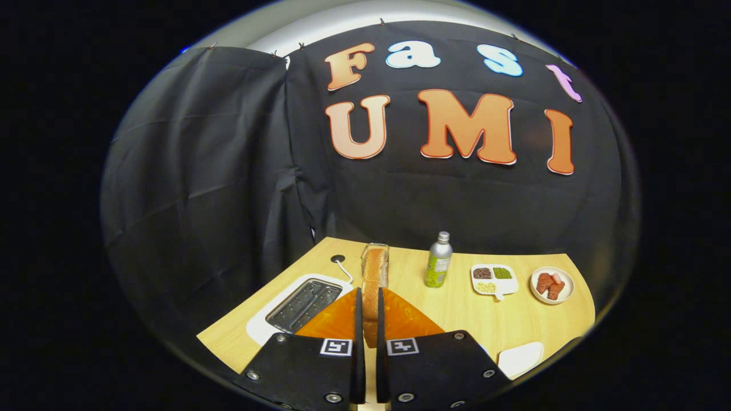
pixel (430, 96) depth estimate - 0.545 metres.
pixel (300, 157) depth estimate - 0.856 metres.
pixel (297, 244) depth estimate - 0.970 metres.
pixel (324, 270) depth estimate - 0.582 metres.
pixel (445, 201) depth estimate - 0.683 metres.
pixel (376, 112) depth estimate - 0.671 metres.
